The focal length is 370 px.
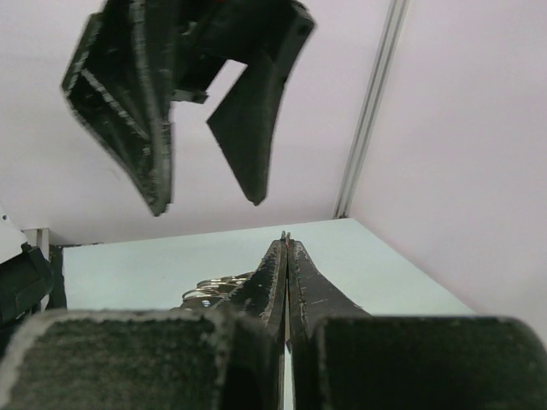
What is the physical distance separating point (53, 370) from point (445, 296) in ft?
2.742

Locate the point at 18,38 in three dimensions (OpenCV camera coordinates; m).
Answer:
(-0.394, -0.257, 0.582)

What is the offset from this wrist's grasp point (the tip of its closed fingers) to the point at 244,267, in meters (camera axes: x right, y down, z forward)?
(-0.062, 0.106, 0.581)

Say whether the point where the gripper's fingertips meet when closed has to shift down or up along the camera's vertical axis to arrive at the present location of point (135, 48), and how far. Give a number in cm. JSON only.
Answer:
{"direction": "up", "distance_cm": 8.7}

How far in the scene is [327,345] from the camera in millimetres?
33

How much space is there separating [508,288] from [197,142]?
683mm

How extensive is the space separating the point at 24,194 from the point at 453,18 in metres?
0.905

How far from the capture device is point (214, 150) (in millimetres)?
818

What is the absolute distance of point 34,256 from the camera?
435mm

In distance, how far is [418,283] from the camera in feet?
2.566

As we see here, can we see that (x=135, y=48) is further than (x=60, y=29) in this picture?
No

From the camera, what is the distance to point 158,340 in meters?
0.033

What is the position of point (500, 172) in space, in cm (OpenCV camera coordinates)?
(42.8, -6.2, 67.2)

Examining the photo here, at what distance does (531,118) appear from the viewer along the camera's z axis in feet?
2.035

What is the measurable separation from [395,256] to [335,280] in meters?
0.211

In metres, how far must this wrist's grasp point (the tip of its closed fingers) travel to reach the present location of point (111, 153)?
0.109

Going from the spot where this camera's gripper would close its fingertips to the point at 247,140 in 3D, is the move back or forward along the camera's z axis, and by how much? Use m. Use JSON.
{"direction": "forward", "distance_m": 0.093}

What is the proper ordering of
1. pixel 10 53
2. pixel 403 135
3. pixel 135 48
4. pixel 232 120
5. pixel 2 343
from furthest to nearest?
pixel 403 135 → pixel 10 53 → pixel 2 343 → pixel 232 120 → pixel 135 48

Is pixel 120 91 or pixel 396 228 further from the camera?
pixel 396 228

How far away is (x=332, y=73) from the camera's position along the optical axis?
86.0cm

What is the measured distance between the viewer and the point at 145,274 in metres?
0.664

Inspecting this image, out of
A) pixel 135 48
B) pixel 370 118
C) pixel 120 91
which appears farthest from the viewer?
pixel 370 118

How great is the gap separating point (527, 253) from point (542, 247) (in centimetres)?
2.8

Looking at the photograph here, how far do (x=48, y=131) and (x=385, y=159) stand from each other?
729 millimetres

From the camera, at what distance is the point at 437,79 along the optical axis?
77.6 cm

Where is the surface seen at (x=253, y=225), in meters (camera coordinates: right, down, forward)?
(-0.051, 0.052, 0.962)

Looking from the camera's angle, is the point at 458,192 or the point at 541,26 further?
the point at 458,192
